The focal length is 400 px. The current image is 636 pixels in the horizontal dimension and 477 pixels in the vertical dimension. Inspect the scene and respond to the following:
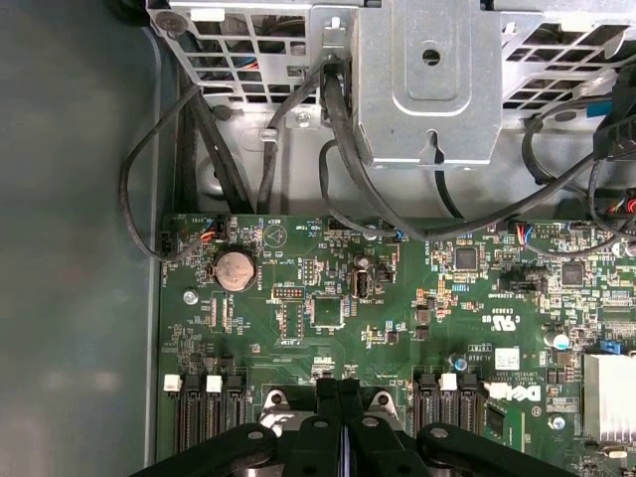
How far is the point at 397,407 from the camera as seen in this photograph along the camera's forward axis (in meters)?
0.207

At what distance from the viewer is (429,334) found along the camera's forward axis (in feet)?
0.683

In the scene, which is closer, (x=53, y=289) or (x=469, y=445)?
(x=469, y=445)

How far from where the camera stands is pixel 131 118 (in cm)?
17.8

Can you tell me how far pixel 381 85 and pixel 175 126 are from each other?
0.136 meters

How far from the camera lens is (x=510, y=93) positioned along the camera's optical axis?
199 mm

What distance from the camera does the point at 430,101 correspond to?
13.0 centimetres

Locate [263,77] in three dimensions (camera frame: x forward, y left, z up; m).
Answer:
(0.186, 0.025, 0.079)

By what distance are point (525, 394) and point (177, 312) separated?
190 mm

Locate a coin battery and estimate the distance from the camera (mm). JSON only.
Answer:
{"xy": [236, 269], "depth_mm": 203}

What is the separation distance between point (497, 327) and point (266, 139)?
162mm

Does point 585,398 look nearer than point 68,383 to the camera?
No

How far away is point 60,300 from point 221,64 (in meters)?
0.117

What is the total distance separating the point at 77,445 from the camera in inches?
5.53

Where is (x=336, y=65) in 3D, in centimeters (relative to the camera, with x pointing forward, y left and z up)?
(15.1, -0.8, 6.8)

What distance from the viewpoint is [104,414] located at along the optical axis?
0.159 metres

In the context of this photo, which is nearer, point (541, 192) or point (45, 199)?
point (45, 199)

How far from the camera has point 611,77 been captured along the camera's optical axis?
177 mm
